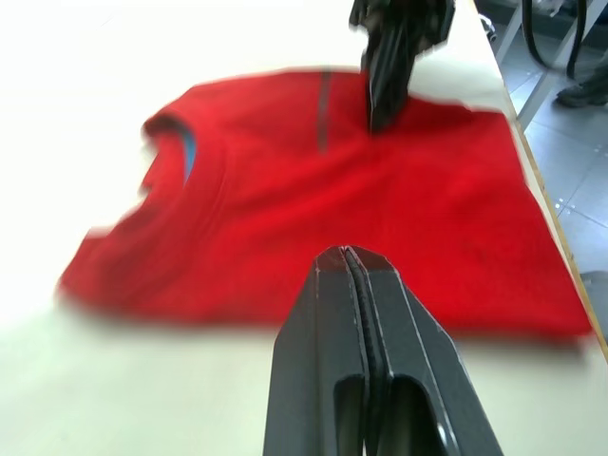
Query: need distance point [505, 171] to point [106, 177]
Give it in cm. Round it. Don't use digits.
Result: twenty-four centimetres
Query: Depth of point [547, 198] from the viewer? Give it in cm. Round it. Don't use digits.
Result: twenty-two centimetres
Query: Tell me if point [514, 161] is beyond 30 centimetres from the camera.
Result: no
Query: Camera distance of point [216, 154]? Give it in cm. Round it. Don't use digits.
Result: twenty-two centimetres
Query: Give me the difference in range between point [505, 171] and point [356, 229], the first being farther. Give it in cm. Round it. Don't use digits.
Result: five centimetres
Query: 50 centimetres: is point [106, 177] farther than that from the camera?
Result: no
Query: is the camera less than 9 centimetres away from point [264, 199]
Result: no
